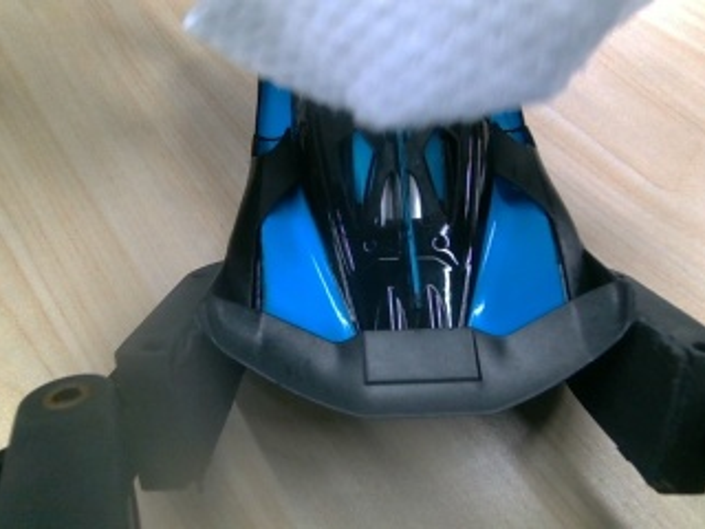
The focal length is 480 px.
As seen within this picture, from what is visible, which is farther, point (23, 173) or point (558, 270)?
point (23, 173)

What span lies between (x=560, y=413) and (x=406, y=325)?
4.9cm

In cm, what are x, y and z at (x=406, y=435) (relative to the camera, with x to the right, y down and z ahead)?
(1.1, 3.5, 9.7)

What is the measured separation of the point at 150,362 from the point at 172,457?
0.01m

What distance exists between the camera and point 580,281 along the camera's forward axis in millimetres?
72

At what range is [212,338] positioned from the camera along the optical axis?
0.07m

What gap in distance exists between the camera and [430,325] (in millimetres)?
77

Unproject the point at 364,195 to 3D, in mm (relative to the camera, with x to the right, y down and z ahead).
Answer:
(2, -12, 82)

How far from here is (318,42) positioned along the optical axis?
0.07 metres

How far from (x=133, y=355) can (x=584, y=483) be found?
0.281 feet

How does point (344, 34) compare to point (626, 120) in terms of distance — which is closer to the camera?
point (344, 34)

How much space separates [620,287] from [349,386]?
4.1 cm

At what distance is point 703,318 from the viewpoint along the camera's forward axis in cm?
11.0

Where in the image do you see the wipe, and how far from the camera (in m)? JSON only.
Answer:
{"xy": [410, 38], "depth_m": 0.067}

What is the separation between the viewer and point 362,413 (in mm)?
68

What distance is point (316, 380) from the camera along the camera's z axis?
0.06 m

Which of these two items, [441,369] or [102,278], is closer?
[441,369]

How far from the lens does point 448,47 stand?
67 millimetres
